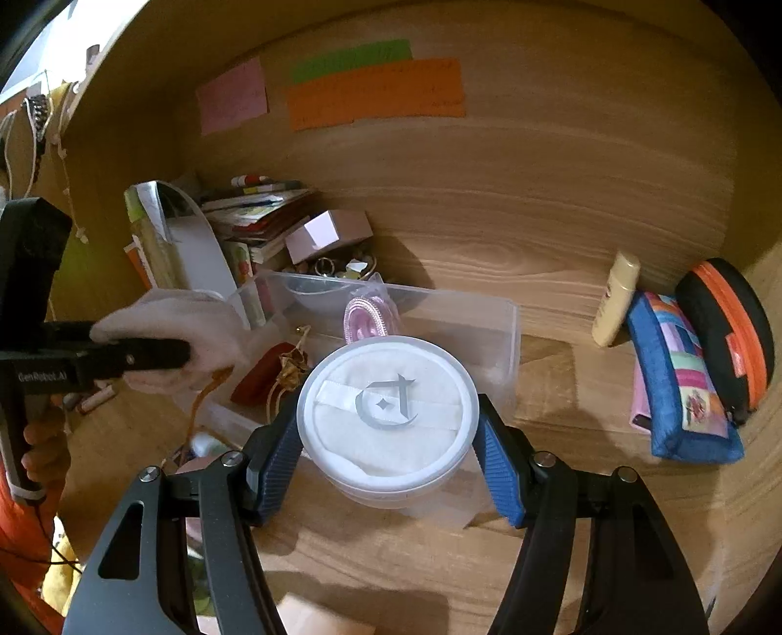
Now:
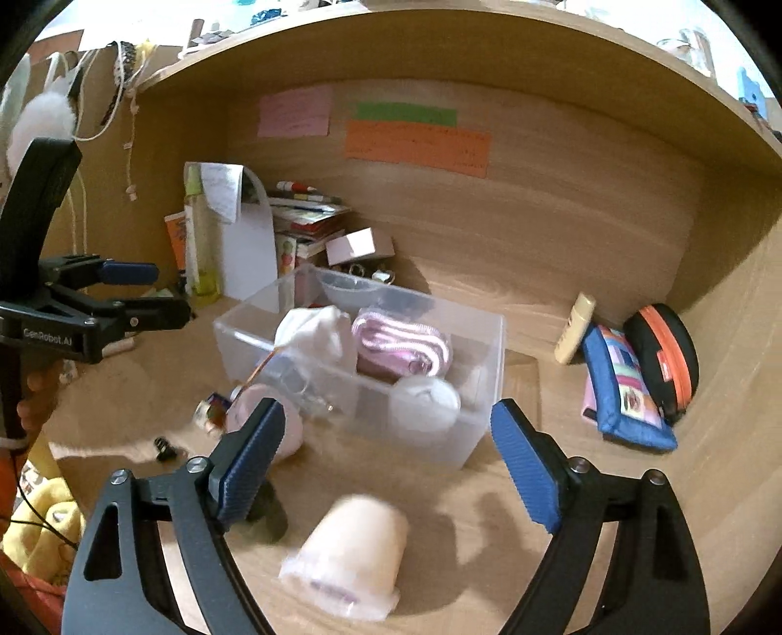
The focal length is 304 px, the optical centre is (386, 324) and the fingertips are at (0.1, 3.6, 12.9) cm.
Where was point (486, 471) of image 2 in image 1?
[493, 528]
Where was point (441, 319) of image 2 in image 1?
[437, 311]
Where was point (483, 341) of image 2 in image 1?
[493, 335]
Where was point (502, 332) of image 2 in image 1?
[515, 322]
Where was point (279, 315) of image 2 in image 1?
[251, 332]
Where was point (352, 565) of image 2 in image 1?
out of view
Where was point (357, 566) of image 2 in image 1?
out of view
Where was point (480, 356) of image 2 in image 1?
[490, 358]
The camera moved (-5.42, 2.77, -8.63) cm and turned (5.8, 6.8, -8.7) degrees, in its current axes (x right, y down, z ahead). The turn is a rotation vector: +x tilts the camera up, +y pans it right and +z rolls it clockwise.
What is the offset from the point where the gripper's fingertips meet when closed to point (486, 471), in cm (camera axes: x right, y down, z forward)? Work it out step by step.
In image 1: (493, 528)
Lens distortion: too large to triangulate
Depth by eye ≈ 23.4 cm
Right of the camera ≈ 8.7 cm
Down from the camera ≈ 12.8 cm
From the fingertips = (right, down, depth) - fingertips = (8.7, 12.8, 23.4) - (0.1, 3.6, 12.9) = (8.6, 9.2, 10.5) cm
Is that point where the fingertips would close? no
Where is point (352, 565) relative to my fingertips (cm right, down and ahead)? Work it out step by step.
In image 1: out of view, so can't triangulate
Depth by eye ≈ 11.3 cm
Right of the camera ≈ -1.7 cm
Down from the camera ≈ 11.8 cm
From the fingertips = (right, down, depth) - fingertips = (-1.7, 11.8, 11.3) - (0.1, 3.6, 12.9) = (-1.8, 8.2, -1.6) cm
Is that point where the fingertips would close? no
